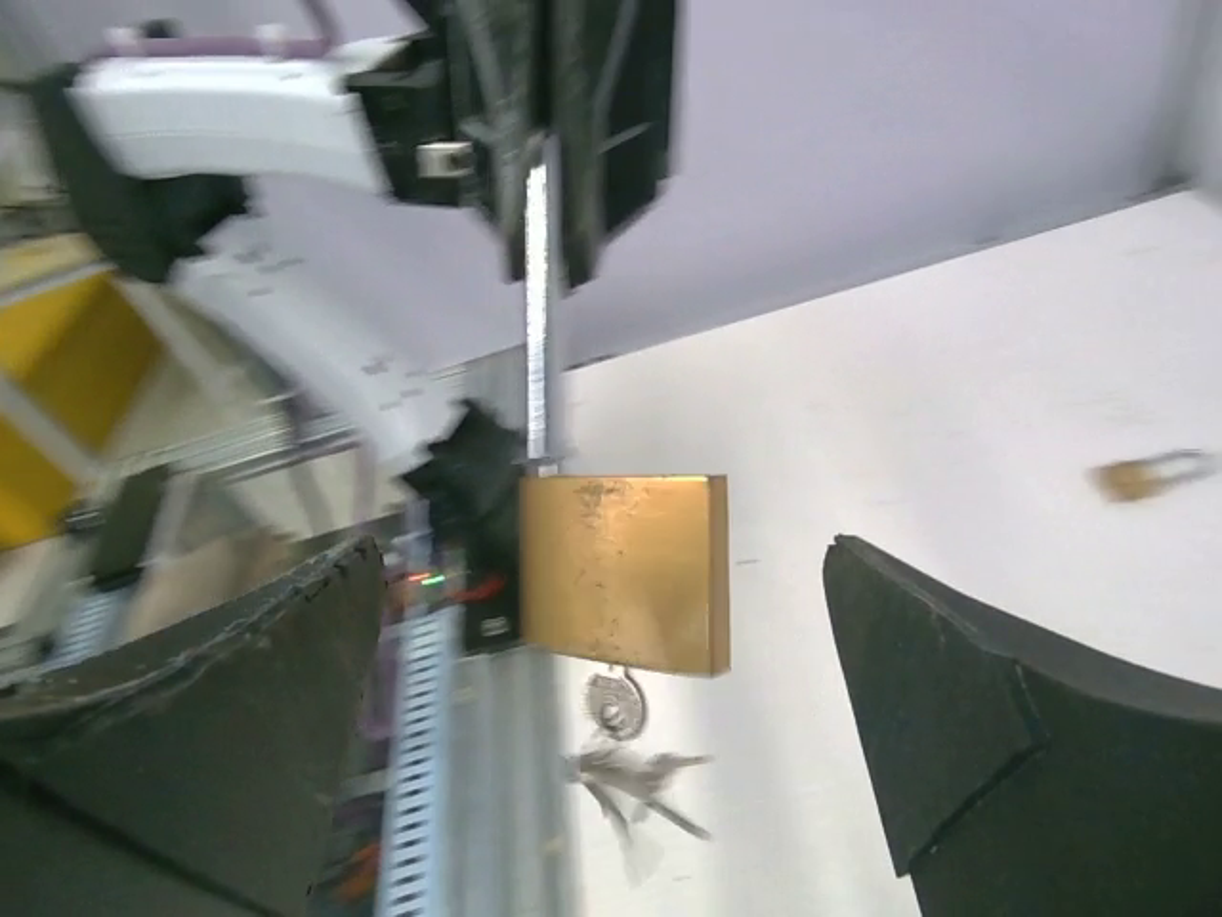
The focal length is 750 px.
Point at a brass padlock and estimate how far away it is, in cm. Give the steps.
Position in the image: (625, 554)
Opposite edges: (522, 575), (728, 575)
Apparent span = 728 - 522 = 206 px
Real span ≈ 5.0 cm
Depth = focal length · real span / apparent span = 750 · 5.0 / 206 = 18.2 cm
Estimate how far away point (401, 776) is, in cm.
52.3
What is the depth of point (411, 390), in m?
0.532
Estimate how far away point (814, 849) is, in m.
0.420
